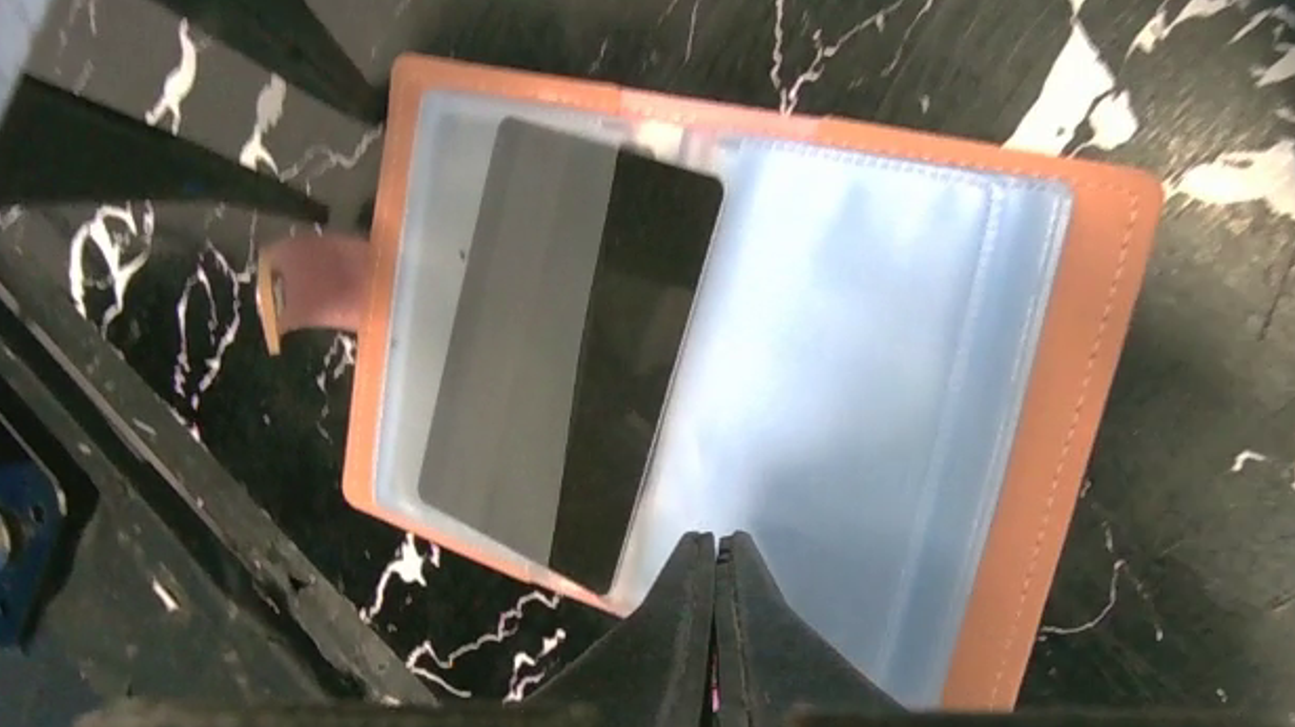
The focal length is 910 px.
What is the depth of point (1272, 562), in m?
0.144
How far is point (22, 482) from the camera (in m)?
0.281
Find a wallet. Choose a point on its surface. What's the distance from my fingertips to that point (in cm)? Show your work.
Where the fingertips would meet: at (715, 552), depth ≈ 14.9 cm
Wallet: at (728, 320), depth ≈ 16.4 cm
Forward = object depth - fingertip depth = 16.4 - 14.9 = 1.5 cm
Right of the fingertips ≈ 0.2 cm
Down from the fingertips ≈ -4.0 cm
Straight-line distance = √(forward² + right² + down²) = √(1.5² + 0.2² + (-4.0)²) = 4.3 cm
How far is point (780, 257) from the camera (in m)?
0.160
